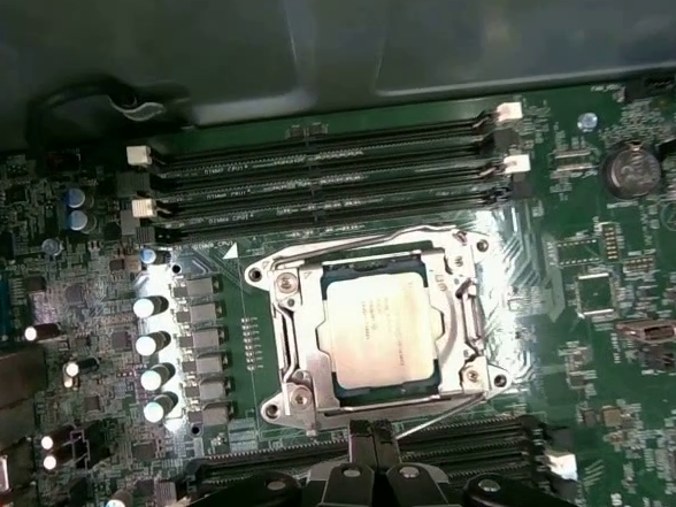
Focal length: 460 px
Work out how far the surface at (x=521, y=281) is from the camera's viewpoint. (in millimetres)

about 189 mm

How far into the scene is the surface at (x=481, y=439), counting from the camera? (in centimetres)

about 18.3 cm

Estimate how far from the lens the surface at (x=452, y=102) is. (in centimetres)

about 18.9 cm

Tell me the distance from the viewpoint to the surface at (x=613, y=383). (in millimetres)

about 188 mm

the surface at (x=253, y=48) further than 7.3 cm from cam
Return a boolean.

true

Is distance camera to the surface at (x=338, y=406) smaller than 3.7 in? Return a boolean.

false

